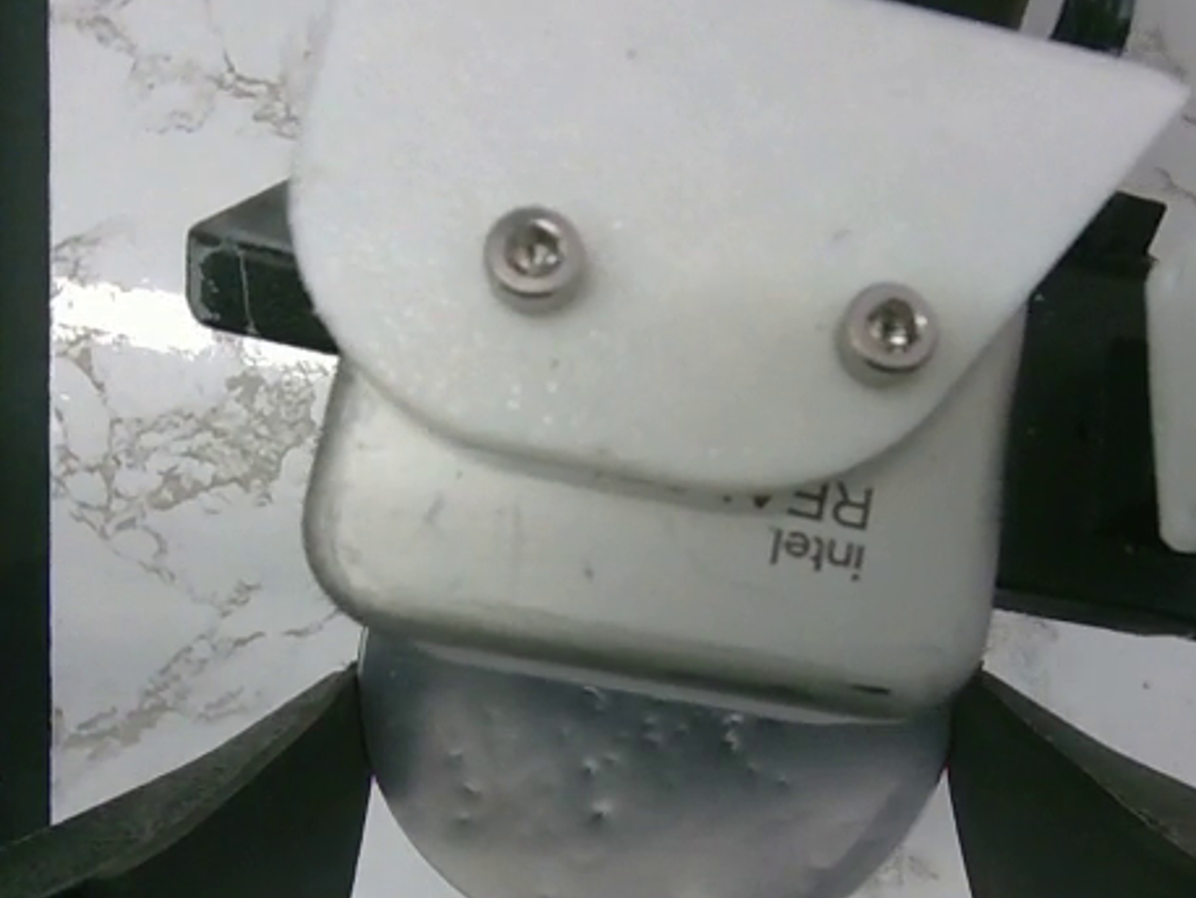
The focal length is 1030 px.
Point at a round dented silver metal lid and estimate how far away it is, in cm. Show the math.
Position in the image: (635, 826)
Edges: (380, 780), (895, 847)
Span in pixels = √((895 - 380)² + (847 - 780)²) = 519 px
Real span ≈ 7.4 cm
Depth = focal length × real span / span in pixels = 1030 × 7.4 / 519 = 14.7 cm
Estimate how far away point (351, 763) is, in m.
0.135
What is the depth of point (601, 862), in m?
0.145
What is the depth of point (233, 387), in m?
0.227
